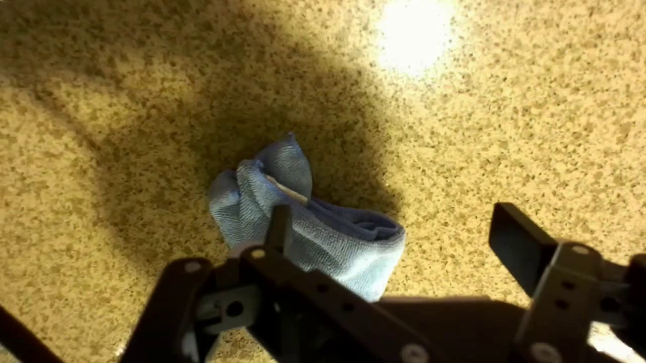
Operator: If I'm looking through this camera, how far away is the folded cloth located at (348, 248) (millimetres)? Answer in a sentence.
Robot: The distance from the camera to the folded cloth located at (348, 248) is 265 mm.
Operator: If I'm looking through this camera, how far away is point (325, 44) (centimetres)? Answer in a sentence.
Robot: From where the picture was taken, point (325, 44) is about 29.0 cm away.
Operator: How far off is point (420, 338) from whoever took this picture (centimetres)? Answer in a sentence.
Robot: The distance from the camera to point (420, 338) is 7.3 cm.
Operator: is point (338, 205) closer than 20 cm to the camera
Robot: No.
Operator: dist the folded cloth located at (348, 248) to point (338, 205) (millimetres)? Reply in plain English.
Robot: Straight-line distance, the folded cloth located at (348, 248) to point (338, 205): 55 mm.
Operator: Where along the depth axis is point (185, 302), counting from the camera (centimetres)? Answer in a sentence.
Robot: From the lens, point (185, 302) is about 9.2 cm away.
